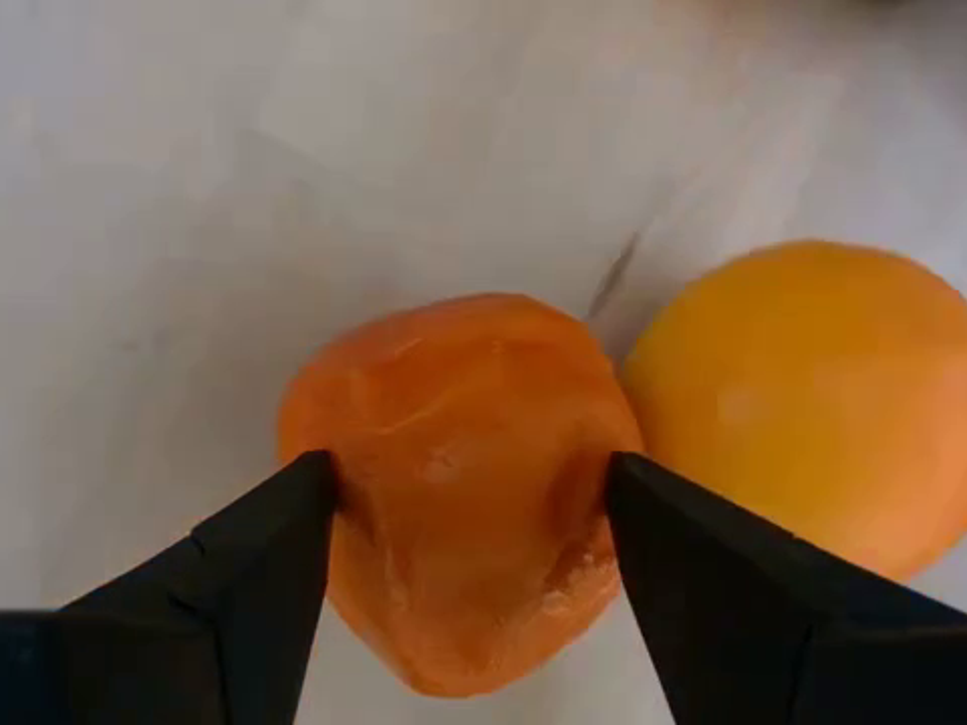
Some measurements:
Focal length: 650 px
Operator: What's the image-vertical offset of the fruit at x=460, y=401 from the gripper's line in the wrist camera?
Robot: 1.7cm up
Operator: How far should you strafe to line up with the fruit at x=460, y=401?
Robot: 0.1cm to the left
